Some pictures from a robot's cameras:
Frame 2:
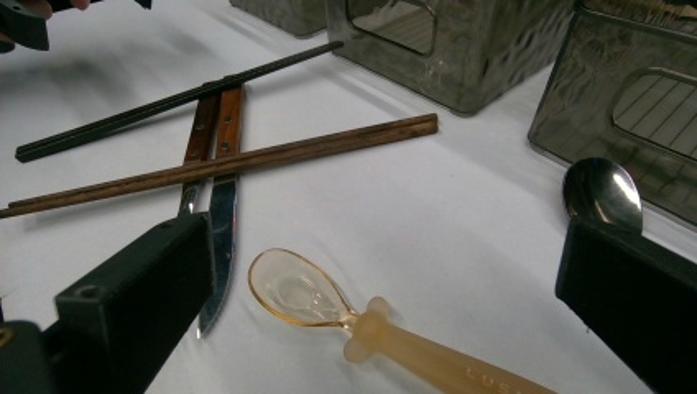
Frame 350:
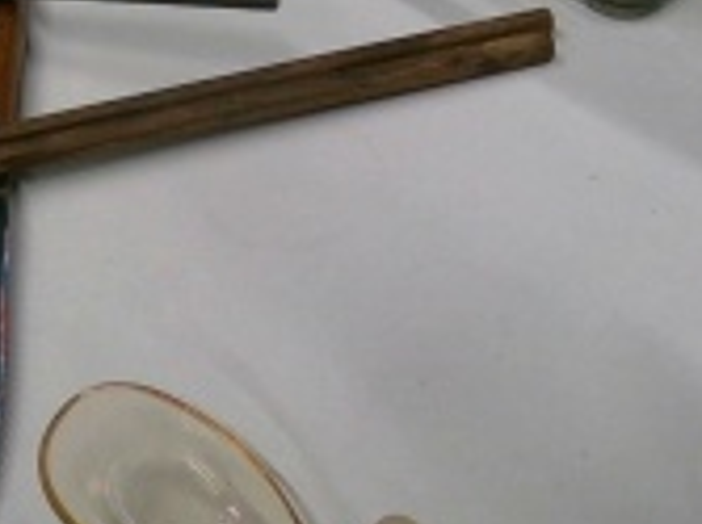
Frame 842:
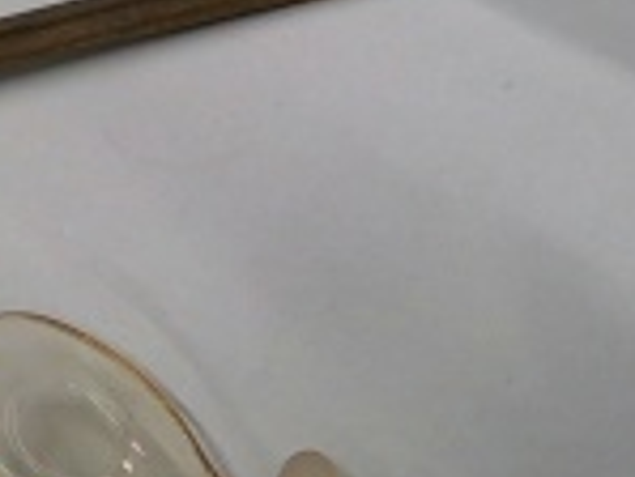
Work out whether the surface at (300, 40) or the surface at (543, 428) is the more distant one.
the surface at (300, 40)
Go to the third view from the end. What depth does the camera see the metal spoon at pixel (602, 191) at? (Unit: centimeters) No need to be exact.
16 cm
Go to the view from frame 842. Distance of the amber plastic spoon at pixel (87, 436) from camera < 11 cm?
no
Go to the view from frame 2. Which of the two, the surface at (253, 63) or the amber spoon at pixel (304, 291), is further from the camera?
the surface at (253, 63)
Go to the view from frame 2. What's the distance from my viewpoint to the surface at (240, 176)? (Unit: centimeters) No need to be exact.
21 cm
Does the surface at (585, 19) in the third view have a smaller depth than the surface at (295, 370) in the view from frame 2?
no
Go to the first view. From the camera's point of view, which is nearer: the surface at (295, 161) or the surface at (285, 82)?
the surface at (295, 161)
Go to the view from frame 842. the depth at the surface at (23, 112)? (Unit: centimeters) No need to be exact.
18 cm
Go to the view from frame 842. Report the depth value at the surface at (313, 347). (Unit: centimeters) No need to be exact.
15 cm
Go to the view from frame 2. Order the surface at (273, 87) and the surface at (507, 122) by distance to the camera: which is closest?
the surface at (507, 122)
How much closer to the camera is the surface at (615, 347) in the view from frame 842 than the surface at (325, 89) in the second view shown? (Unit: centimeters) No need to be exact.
5 cm
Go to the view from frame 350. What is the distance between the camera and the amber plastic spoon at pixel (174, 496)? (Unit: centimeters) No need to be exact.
15 cm
